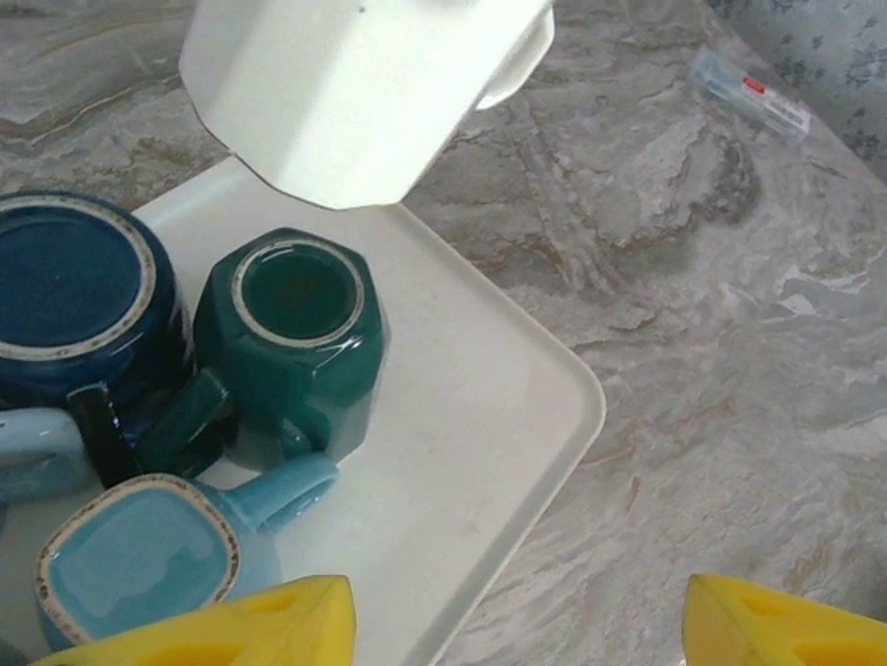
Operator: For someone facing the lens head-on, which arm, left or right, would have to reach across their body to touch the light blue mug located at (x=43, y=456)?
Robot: left
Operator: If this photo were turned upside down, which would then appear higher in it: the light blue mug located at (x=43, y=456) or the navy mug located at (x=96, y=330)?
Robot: the light blue mug
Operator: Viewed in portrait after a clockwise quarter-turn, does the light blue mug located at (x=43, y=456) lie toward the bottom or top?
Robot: top
